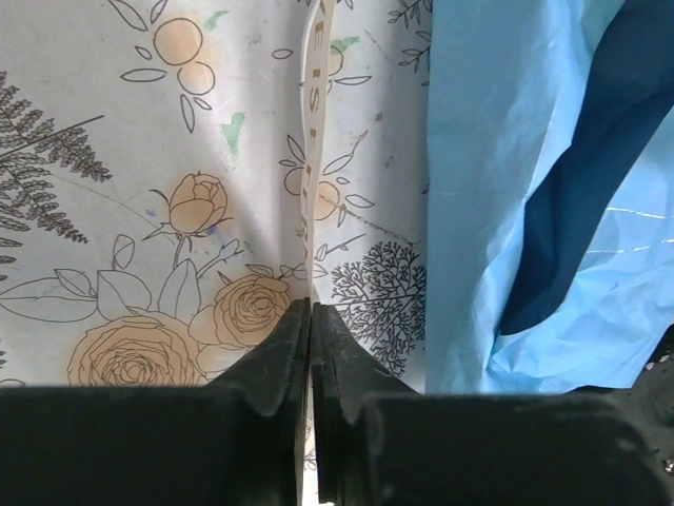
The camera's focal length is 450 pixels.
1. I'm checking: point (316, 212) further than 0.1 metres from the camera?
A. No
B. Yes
B
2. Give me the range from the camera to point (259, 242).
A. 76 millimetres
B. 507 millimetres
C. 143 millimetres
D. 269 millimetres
C
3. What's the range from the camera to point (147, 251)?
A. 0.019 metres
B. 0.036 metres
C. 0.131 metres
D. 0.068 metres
C
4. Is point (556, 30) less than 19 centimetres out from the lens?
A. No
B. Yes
B
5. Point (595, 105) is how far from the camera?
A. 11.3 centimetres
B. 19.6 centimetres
A
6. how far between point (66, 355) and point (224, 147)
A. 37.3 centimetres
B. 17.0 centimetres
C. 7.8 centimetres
C
